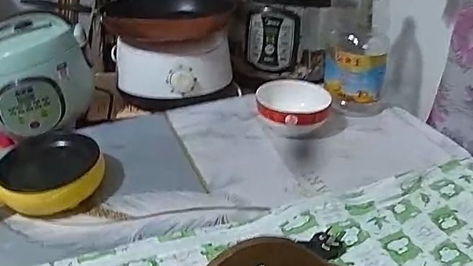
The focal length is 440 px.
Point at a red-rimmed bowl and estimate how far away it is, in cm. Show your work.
Location: (296, 107)
Endpoints: (256, 108), (331, 108)
Apparent span = 331 − 256 = 75 px
Actual span ≈ 11.3 cm
Depth = focal length × actual span ÷ apparent span = 440 × 11.3 ÷ 75 = 66.3 cm
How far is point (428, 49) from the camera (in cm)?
72.5
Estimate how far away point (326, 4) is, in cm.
75.1
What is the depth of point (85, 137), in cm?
61.3
